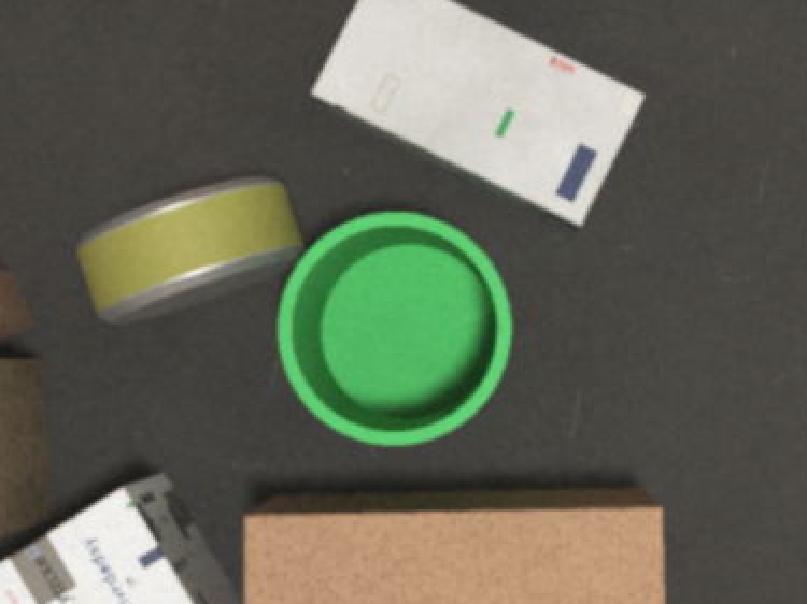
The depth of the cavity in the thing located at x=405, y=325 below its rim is 3.6 inches.
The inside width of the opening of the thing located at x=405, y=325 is 3.0 inches.
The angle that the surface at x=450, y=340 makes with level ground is 0 degrees.
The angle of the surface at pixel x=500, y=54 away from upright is 90 degrees.
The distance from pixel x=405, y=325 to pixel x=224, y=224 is 4.1 inches.
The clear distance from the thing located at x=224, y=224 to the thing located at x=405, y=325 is 0.3 inches.
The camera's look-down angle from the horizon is 86 degrees.
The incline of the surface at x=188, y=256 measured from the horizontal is 6 degrees.
